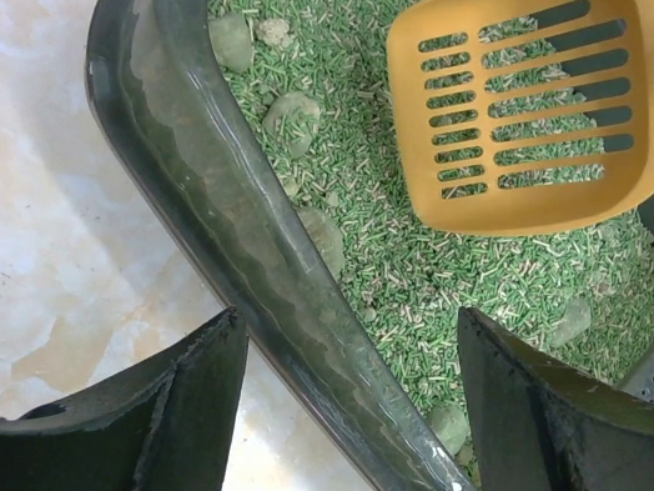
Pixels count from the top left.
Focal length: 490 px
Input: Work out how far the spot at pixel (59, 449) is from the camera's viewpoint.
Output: Around 5.7 centimetres
